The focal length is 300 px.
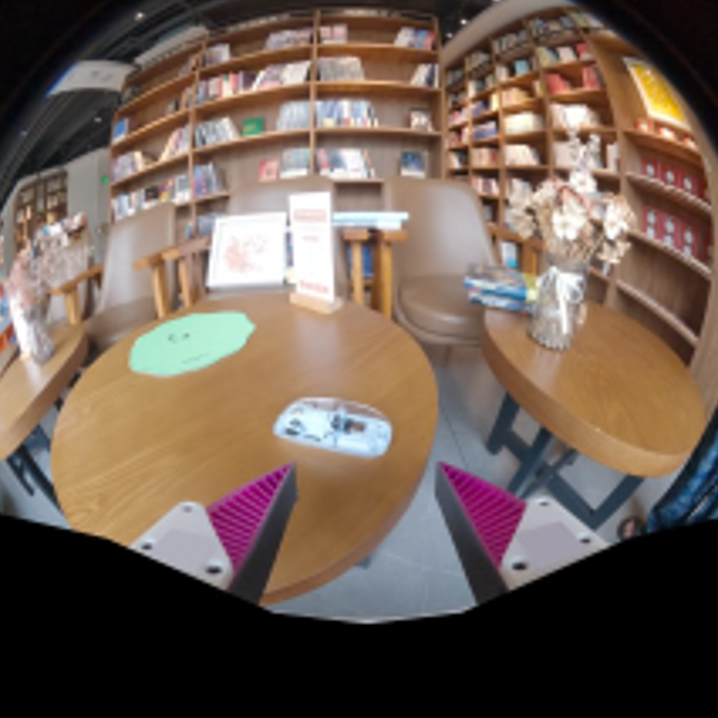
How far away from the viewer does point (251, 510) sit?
0.105 metres

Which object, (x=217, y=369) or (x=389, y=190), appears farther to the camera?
(x=389, y=190)

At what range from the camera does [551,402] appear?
1.058 ft

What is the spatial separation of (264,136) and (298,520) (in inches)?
83.78

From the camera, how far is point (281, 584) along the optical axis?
156 millimetres

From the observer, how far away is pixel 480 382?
4.136ft

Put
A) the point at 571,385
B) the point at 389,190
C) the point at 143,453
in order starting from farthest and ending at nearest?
the point at 389,190 > the point at 571,385 > the point at 143,453

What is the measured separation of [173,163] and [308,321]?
218.9 centimetres

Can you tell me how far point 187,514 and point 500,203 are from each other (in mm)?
3355

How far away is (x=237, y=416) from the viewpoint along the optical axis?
1.011 feet

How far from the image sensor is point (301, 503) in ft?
0.723

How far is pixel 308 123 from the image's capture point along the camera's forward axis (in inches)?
56.74

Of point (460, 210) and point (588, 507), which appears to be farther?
point (460, 210)

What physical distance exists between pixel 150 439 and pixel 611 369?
690 mm

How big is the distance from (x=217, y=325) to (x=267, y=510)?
18.61 inches

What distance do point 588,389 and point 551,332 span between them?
0.124 m

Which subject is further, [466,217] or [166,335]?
[466,217]

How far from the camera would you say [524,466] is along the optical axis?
0.461 m

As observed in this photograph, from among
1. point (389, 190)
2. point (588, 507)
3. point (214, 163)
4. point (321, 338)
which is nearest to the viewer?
point (321, 338)

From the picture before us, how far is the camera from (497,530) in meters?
0.083

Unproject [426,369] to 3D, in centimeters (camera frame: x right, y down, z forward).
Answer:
(8.9, 1.3, 38.5)

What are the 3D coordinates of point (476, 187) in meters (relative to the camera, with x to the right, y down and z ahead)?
(1.431, -2.109, 2.956)

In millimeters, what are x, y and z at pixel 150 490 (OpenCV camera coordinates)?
(-205, 128, 209)
